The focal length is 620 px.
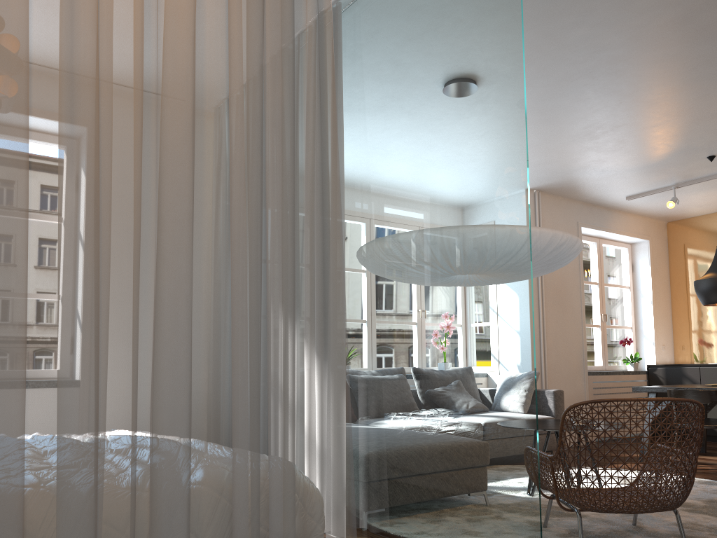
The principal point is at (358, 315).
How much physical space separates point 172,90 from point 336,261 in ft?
2.01

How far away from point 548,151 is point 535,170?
1.73 feet

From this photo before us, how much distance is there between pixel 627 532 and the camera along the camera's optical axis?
10.4 ft

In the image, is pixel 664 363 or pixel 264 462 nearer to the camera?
pixel 264 462

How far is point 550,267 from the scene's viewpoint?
12.8 ft

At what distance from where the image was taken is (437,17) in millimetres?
2705

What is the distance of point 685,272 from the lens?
26.5ft

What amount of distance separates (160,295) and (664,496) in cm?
240

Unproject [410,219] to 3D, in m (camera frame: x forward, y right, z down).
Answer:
(2.80, 0.24, -0.43)

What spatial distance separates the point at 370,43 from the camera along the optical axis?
3.12m

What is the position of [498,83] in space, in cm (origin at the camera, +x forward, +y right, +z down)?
(239, 54, -90)

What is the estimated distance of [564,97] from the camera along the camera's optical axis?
444 centimetres

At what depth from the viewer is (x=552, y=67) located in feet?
13.1

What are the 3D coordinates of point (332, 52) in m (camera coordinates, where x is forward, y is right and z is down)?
(1.82, -0.08, -0.77)

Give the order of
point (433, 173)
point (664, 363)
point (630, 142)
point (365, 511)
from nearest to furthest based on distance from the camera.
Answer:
point (433, 173) < point (365, 511) < point (630, 142) < point (664, 363)

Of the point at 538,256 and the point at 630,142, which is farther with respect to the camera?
the point at 630,142

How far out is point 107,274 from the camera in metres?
1.37

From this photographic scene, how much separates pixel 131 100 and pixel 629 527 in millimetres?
3149

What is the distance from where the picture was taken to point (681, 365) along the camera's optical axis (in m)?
7.36

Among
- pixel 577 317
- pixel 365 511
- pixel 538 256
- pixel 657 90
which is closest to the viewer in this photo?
pixel 365 511

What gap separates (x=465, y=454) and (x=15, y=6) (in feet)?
6.63

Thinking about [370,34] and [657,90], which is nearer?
[370,34]

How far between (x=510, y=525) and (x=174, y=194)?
1645 mm
